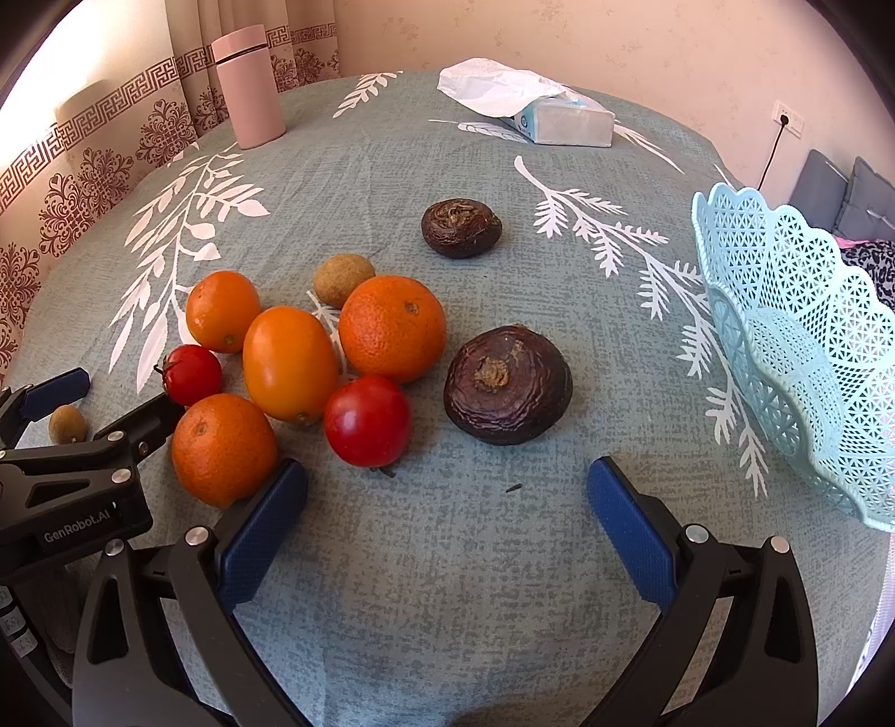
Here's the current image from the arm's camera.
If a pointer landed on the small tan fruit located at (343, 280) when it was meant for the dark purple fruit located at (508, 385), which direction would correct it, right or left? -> right
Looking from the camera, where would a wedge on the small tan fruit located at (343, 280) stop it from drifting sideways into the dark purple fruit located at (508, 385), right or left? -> right
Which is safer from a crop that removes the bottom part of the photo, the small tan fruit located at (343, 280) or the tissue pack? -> the tissue pack
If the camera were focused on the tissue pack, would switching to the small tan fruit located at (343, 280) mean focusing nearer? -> yes
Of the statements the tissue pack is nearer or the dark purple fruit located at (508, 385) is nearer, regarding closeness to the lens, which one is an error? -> the tissue pack is nearer
